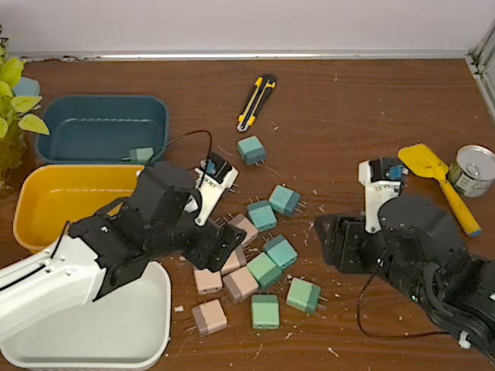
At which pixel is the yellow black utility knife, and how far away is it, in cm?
(263, 87), 115.6 cm
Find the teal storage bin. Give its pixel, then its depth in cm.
(80, 128), 110.5 cm
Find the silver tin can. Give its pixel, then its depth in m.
(475, 166), 0.975 m
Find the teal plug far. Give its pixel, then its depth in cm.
(252, 150), 104.1 cm
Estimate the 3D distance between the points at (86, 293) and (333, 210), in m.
0.555
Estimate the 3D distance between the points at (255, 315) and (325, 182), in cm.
29.6
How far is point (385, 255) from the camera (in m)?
0.632
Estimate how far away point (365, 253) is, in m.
0.663
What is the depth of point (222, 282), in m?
0.879
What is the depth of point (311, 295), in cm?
86.4
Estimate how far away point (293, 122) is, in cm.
111.7
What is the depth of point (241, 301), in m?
0.876
